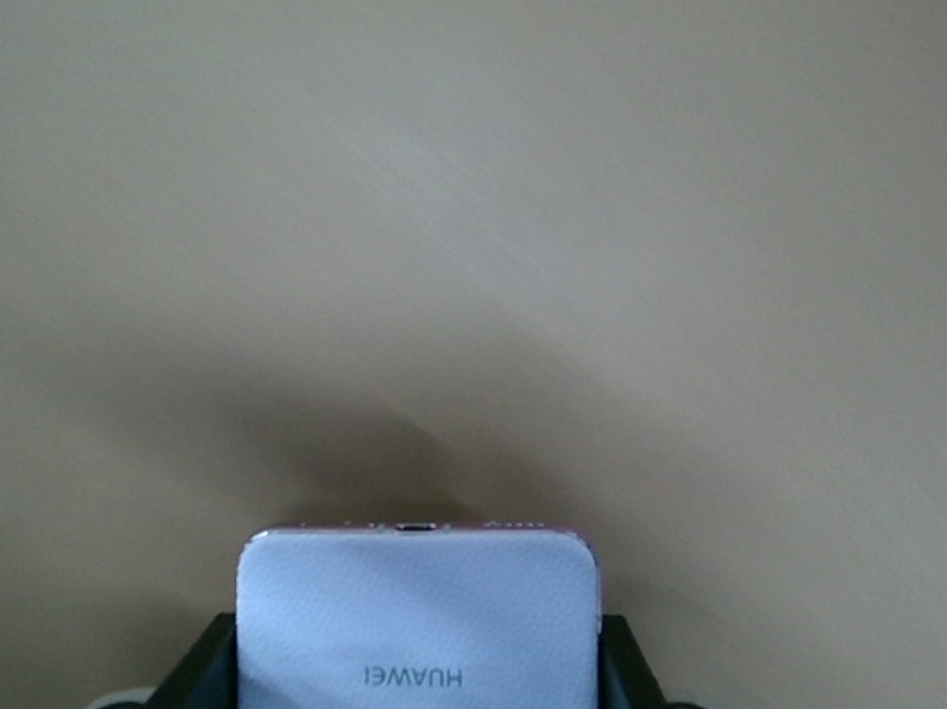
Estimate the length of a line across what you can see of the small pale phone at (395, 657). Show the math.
Real size: about 6.9 cm
Endpoints: (238, 657), (595, 657)
Size in the image = 595 - 238 = 357 px
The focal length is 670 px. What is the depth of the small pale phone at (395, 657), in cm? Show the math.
Depth = focal length * real size / size in the image = 670 * 6.9 / 357 = 12.9 cm
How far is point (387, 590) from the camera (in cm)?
13.0
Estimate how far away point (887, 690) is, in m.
0.182
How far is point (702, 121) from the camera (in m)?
0.167
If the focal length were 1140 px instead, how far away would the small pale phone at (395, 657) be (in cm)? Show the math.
Depth = focal length * real size / size in the image = 1140 * 6.9 / 357 = 22.0 cm
